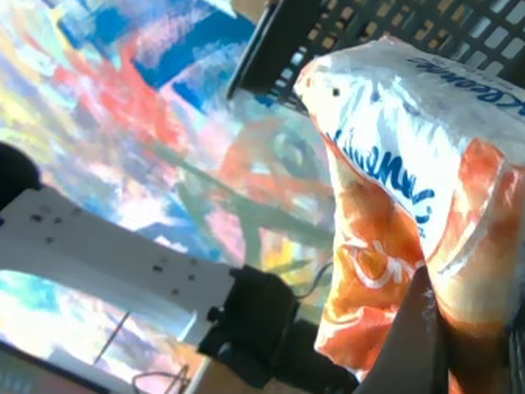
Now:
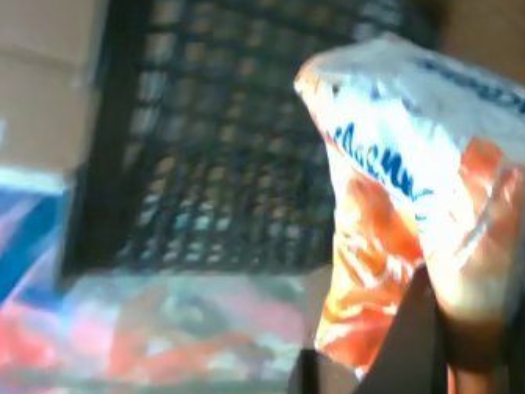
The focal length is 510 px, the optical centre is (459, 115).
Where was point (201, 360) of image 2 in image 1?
[288, 194]
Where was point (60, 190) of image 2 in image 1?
[230, 9]
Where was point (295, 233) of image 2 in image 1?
hidden
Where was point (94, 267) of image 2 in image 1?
[260, 86]
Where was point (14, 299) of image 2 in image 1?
[172, 86]
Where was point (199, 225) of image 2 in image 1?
hidden
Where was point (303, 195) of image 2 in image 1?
hidden
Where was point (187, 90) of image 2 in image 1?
out of view
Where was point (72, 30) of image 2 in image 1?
out of view
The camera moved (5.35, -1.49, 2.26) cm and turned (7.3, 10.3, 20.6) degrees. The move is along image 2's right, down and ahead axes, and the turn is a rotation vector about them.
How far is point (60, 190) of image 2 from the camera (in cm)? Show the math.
Same point in image 1: (230, 9)
Lens distortion: too large to triangulate
Estimated depth ≈ 84.5 cm
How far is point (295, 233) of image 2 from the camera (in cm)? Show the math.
Same point in image 1: hidden, so can't triangulate
Estimated depth ≈ 57.6 cm
